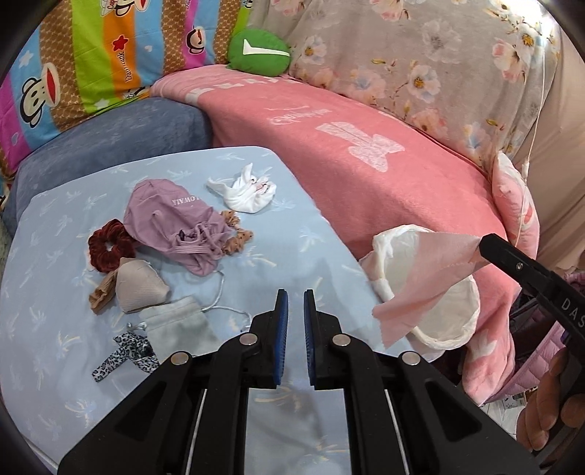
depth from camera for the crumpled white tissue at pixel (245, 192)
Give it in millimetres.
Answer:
354 millimetres
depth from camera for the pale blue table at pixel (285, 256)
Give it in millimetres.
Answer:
311 millimetres
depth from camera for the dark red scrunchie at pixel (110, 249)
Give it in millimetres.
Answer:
227 millimetres
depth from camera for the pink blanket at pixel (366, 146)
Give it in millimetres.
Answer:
541 millimetres
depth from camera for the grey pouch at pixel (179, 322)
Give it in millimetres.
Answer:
188 millimetres
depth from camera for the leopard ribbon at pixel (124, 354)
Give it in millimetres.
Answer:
165 millimetres
